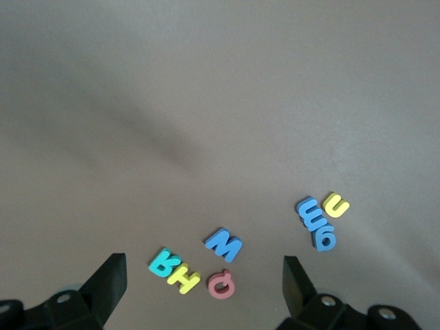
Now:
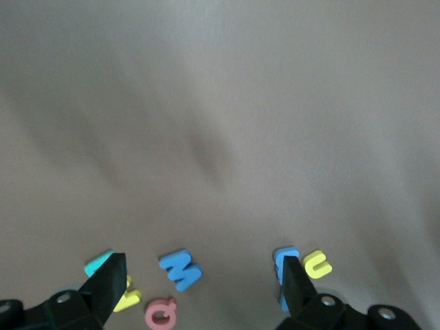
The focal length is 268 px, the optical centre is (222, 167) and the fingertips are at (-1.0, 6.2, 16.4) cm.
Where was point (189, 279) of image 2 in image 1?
[233, 250]
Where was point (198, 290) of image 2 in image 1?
[243, 257]
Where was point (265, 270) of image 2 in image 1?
[292, 223]
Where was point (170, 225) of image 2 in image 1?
[203, 212]
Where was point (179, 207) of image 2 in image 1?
[205, 196]
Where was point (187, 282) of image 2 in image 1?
[232, 254]
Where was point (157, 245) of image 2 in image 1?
[198, 231]
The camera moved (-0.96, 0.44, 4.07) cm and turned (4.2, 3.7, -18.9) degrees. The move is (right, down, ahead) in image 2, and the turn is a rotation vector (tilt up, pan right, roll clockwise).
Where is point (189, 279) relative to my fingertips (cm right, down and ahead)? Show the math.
Same point in image 1: (233, 250)
Lens distortion: small, but the point shifts too little to triangulate reliably
Estimated depth ≈ 26.4 cm
Right of the camera = (x - centre x) · depth / focal length = (189 - 222) · 26.4 / 268 = -3.3 cm
Down from the camera = (y - centre y) · depth / focal length = (279 - 167) · 26.4 / 268 = 11.0 cm
From the fingertips = (right, down, depth) - fingertips = (-3.3, 11.0, 26.4) - (-1.0, 6.2, 16.4) = (-2.3, 4.8, 10.0) cm
Between the fingers? no
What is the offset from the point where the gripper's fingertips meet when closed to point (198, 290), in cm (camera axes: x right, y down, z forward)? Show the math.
Same point in image 1: (243, 257)
Lens distortion: small, but the point shifts too little to triangulate reliably
Estimated depth ≈ 27.5 cm
Right of the camera = (x - centre x) · depth / focal length = (198 - 222) · 27.5 / 268 = -2.5 cm
Down from the camera = (y - centre y) · depth / focal length = (290 - 167) · 27.5 / 268 = 12.6 cm
From the fingertips = (right, down, depth) - fingertips = (-2.5, 12.6, 27.5) - (-1.0, 6.2, 16.4) = (-1.5, 6.4, 11.1) cm
Between the fingers? no
